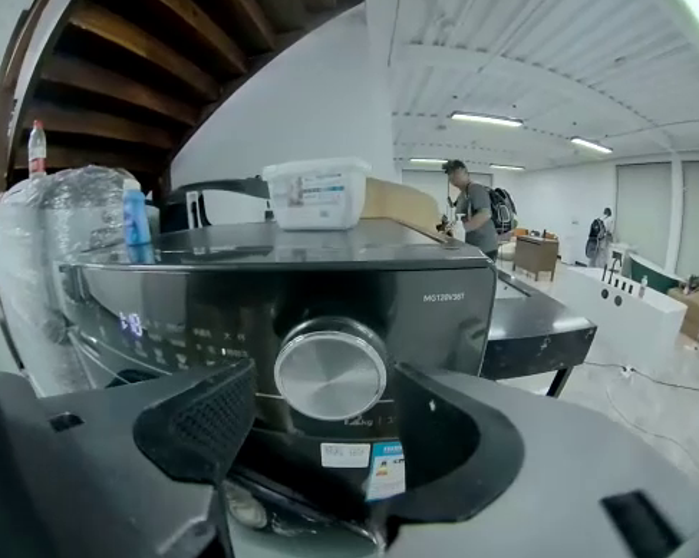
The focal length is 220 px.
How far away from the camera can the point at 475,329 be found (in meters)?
0.131

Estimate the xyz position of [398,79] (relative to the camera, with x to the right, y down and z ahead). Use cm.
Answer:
(72.2, -254.9, 215.2)

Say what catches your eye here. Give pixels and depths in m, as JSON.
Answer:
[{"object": "dial", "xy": [332, 372], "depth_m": 0.117}, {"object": "washing machine", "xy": [211, 290], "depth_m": 0.123}]

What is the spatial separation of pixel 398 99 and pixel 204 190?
3.300 meters

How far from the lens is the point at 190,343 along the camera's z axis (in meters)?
0.133

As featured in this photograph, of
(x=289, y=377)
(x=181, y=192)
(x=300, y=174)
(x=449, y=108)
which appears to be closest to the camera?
(x=289, y=377)

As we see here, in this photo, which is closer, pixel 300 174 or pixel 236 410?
pixel 236 410

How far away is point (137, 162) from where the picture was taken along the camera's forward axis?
107.0cm

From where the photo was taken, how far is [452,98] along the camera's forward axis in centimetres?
252.4

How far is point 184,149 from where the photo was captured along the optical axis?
1.265 m

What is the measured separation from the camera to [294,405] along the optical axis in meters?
0.121

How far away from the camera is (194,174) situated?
1.359 meters

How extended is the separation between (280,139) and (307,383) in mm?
1670

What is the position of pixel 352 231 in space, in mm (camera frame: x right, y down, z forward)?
(4, -53, 238)

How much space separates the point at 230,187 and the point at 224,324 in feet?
3.680

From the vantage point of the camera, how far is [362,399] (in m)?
0.121

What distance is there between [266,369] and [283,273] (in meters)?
0.069

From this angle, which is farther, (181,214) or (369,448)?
(181,214)
